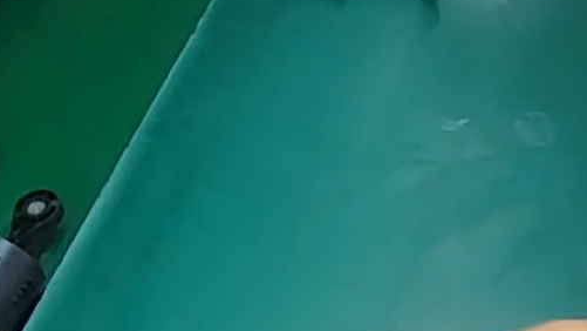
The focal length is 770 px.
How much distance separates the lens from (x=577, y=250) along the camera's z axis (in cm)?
49.5

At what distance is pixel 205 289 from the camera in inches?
19.01

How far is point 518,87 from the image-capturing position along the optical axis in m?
0.58

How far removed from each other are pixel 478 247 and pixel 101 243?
0.802ft

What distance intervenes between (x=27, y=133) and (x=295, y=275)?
28.97 inches

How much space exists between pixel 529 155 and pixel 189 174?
0.24 metres

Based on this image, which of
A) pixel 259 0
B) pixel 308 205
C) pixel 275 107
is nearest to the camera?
pixel 308 205

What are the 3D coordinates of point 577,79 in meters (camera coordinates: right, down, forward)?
(0.221, -0.067, 0.593)

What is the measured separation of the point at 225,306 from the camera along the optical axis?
1.553 ft

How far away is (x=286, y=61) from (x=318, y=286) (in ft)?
0.68

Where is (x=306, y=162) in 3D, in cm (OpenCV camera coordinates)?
(0.9, -0.2, 54.7)

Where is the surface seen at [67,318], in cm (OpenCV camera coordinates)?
(-13.7, 9.3, 47.7)

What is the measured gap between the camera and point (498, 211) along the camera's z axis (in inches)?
20.32

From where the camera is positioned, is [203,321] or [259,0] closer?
[203,321]

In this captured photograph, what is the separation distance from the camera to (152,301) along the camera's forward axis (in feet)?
1.57

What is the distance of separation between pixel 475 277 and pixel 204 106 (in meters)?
0.24

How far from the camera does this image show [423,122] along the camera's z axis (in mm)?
565

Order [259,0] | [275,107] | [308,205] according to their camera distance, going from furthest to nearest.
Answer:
[259,0] > [275,107] > [308,205]

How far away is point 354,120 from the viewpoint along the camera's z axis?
0.57 m

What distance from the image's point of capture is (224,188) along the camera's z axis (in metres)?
0.53

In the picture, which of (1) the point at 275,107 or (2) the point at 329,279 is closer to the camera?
(2) the point at 329,279

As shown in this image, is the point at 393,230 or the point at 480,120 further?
the point at 480,120

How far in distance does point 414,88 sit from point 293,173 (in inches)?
4.75
